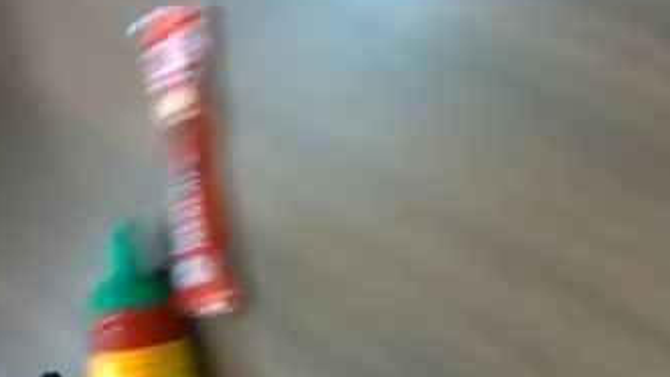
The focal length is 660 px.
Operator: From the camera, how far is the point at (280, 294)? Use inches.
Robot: 13.0 inches
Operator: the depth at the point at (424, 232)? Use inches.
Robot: 11.2 inches
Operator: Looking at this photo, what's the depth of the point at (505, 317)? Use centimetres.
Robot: 27.1 centimetres
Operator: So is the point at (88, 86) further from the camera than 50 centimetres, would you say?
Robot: No
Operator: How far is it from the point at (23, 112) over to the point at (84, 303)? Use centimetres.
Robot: 12.2 centimetres
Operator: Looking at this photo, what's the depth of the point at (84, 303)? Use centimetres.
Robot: 40.8 centimetres
